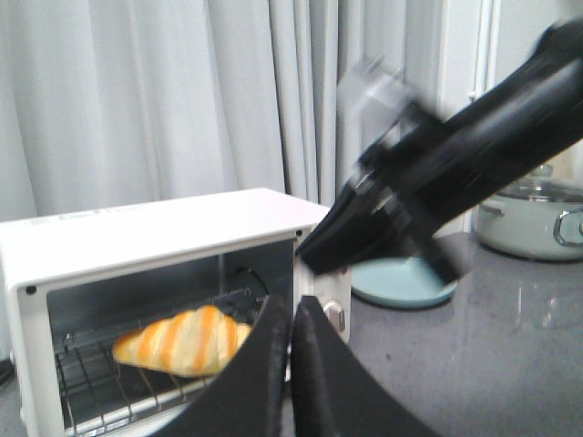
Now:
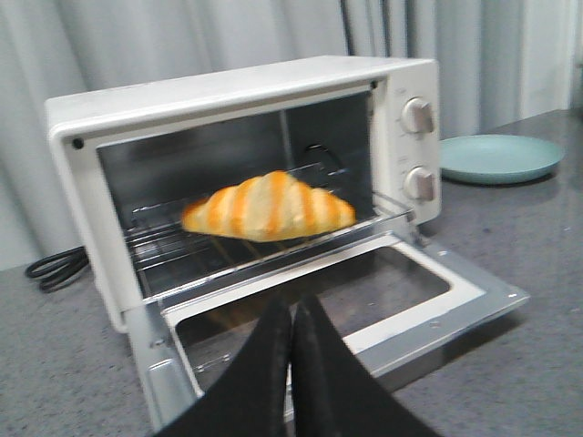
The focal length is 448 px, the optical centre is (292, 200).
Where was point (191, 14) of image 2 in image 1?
[144, 140]
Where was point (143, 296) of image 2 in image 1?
[65, 426]
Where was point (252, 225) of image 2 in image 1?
[180, 361]
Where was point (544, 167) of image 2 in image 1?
[440, 296]
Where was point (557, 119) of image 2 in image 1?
[459, 242]
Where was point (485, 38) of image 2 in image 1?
hidden
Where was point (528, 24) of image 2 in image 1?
hidden
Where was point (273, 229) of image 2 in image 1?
[199, 367]
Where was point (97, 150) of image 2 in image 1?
[47, 294]
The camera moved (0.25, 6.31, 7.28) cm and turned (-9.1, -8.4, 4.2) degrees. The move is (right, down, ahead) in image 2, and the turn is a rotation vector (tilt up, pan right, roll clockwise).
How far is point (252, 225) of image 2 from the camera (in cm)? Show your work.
In image 1: (180, 361)
Lens distortion: small
Corrected for the turn = (180, 361) rotated by (9.1, 8.4, -4.2) degrees = (260, 286)
Shift in y = 286 - 225 = 61 px
Pixels from centre = 286 - 200 = 86 px
Depth = (focal length × move down - pixels from centre × move ahead) / shift = (448 × 6.31 - 86 × 7.28) / 61 = (2826.88 - 626.08) / 61 = 2200.8 / 61 = 36.1 cm
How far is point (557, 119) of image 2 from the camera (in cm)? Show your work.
In image 1: (459, 242)
Lens distortion: small
Corrected for the turn = (459, 242) rotated by (9.1, 8.4, -4.2) degrees = (539, 155)
Shift in y = 155 - 119 = 36 px
Pixels from centre = 155 - 200 = -45 px
Depth = (focal length × move down - pixels from centre × move ahead) / shift = (448 × 6.31 - (-45) × 7.28) / 36 = (2826.88 - (-327.6)) / 36 = 3154.48 / 36 = 87.6 cm
